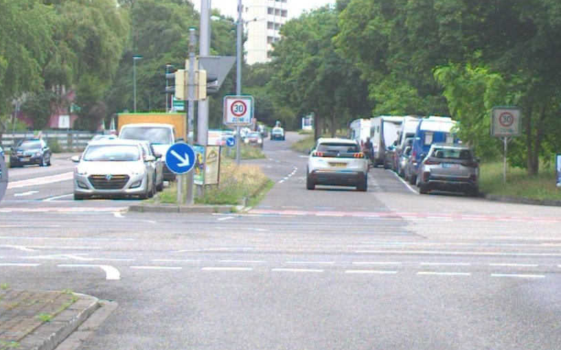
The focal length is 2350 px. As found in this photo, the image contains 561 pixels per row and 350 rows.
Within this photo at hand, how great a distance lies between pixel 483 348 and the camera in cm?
1608

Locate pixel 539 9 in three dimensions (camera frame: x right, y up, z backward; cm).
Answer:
(769, 487, -7002)

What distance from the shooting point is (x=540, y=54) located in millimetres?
67588

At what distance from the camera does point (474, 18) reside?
219 feet

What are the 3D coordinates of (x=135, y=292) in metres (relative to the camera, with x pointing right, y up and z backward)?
(-1.23, -1.00, -20.06)

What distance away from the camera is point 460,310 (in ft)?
60.8

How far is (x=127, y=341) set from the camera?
1624 centimetres

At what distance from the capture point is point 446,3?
2655 inches

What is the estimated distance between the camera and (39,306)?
720 inches

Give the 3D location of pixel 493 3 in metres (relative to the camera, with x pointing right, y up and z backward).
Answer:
(6.29, 5.05, -69.50)

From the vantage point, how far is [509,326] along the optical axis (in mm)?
17455

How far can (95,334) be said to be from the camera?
16.8 metres
